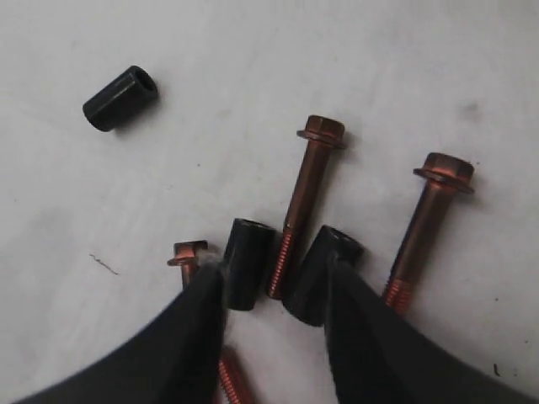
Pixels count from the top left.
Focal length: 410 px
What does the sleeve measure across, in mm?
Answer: 18 mm
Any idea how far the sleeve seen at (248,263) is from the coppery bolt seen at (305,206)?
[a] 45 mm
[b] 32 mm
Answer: [b]
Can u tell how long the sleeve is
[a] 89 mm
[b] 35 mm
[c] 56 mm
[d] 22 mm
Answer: [b]
